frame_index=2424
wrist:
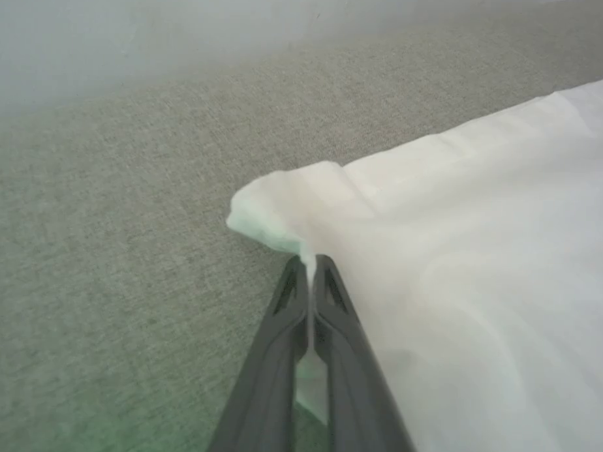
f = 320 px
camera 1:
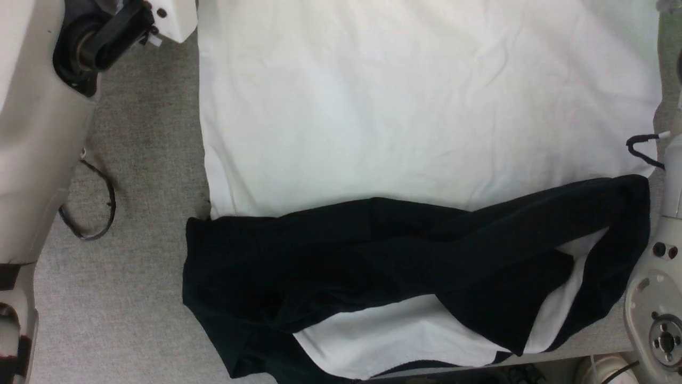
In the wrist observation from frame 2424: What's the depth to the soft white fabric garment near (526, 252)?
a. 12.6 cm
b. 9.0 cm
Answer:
a. 12.6 cm
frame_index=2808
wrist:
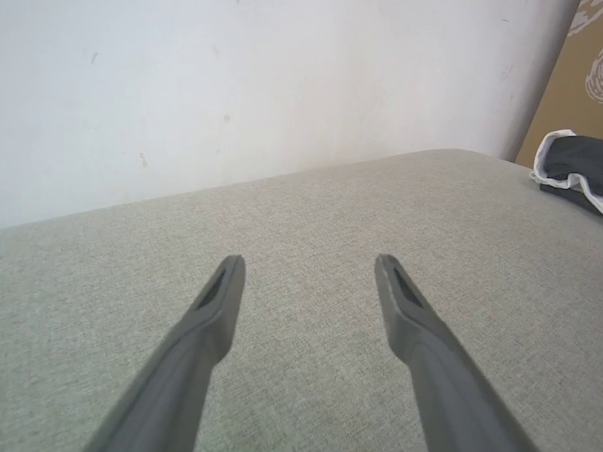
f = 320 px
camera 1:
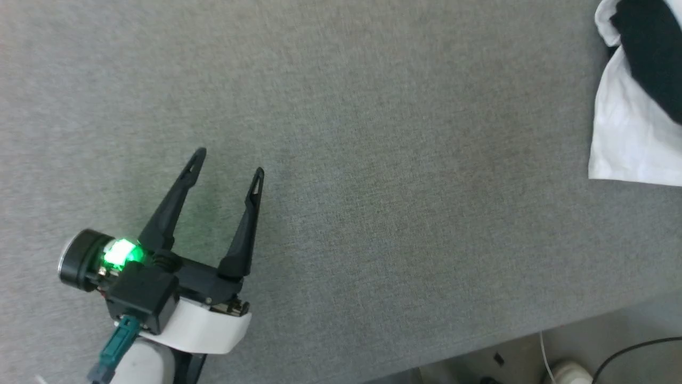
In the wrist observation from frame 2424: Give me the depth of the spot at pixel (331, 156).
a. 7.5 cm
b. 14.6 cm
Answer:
b. 14.6 cm
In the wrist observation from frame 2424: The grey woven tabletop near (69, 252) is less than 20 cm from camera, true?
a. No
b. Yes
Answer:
b. Yes
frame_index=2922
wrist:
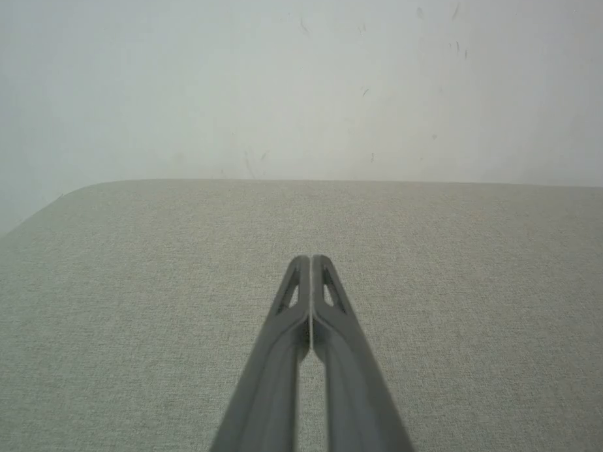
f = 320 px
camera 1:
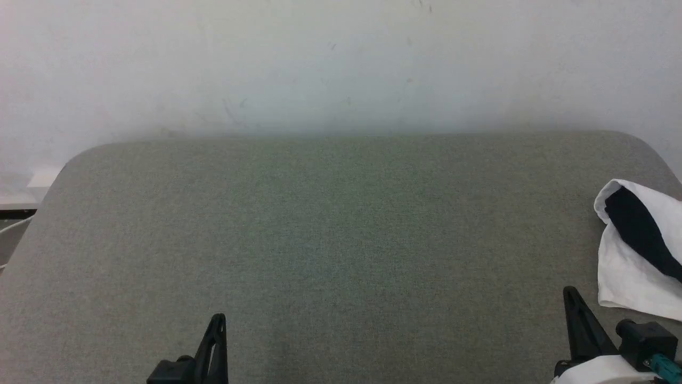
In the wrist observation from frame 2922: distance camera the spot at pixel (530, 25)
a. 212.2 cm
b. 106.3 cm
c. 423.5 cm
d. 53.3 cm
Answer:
d. 53.3 cm
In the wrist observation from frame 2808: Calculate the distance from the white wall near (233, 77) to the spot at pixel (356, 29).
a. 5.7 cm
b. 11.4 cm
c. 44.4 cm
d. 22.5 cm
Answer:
d. 22.5 cm
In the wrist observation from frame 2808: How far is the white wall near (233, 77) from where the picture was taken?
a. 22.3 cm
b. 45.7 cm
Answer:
b. 45.7 cm
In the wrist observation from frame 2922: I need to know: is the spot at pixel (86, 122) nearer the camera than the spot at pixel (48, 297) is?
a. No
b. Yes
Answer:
a. No
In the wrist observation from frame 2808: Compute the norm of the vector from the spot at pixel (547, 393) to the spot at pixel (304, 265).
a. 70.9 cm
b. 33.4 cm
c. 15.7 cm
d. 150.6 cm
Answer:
c. 15.7 cm
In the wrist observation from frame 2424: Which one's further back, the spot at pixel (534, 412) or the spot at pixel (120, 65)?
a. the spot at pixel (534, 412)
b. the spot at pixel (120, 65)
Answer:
b. the spot at pixel (120, 65)
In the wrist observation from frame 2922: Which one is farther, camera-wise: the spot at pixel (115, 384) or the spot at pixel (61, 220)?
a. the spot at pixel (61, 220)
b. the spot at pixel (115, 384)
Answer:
a. the spot at pixel (61, 220)
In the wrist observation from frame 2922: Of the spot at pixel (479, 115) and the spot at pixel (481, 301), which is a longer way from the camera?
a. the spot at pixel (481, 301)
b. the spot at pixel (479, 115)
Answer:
b. the spot at pixel (479, 115)
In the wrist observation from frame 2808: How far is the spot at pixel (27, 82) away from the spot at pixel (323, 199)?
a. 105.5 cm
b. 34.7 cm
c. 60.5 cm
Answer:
b. 34.7 cm
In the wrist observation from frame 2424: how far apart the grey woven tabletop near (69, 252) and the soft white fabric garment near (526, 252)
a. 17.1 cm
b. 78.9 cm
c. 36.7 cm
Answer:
a. 17.1 cm
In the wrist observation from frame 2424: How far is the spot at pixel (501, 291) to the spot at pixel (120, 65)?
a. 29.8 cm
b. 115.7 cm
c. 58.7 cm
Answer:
a. 29.8 cm
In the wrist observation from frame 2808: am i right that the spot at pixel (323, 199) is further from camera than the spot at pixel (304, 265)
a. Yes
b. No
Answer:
a. Yes
